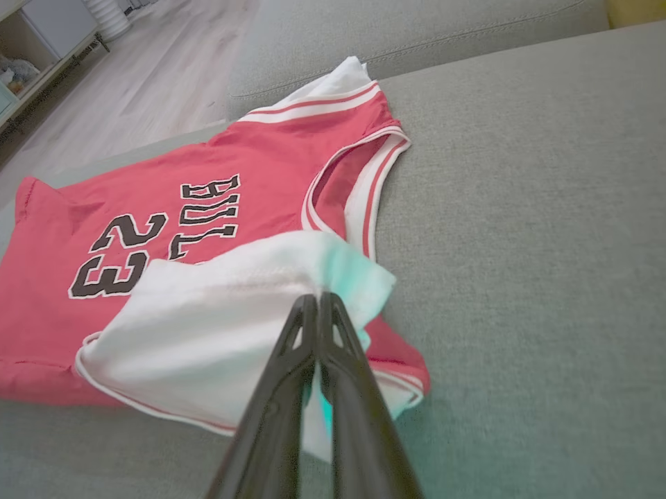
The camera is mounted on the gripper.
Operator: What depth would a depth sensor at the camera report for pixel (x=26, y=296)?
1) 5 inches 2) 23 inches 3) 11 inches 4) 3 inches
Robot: 3
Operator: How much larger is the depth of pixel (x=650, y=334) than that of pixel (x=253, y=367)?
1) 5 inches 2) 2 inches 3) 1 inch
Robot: 3
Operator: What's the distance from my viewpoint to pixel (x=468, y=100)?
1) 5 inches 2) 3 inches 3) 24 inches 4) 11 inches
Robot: 4
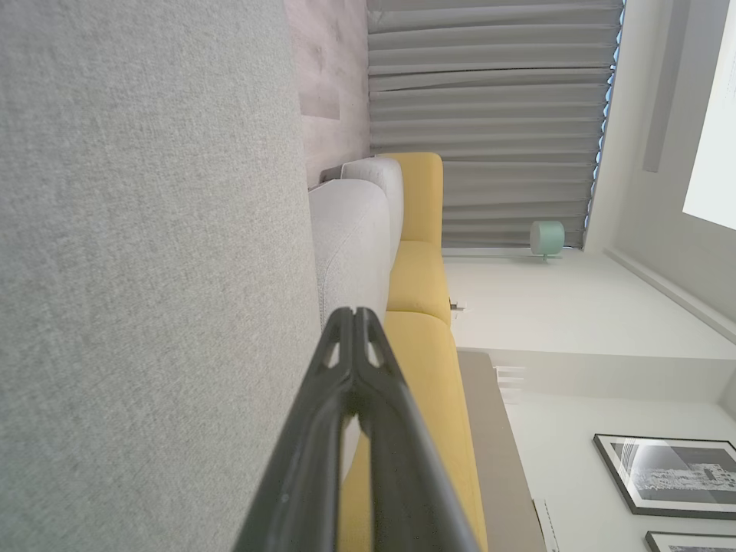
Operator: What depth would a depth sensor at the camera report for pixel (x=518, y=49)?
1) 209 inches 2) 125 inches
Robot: 2
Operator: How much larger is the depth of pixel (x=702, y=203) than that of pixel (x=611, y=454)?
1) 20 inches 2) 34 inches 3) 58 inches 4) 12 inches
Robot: 2
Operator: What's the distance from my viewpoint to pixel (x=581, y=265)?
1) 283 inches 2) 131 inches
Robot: 2
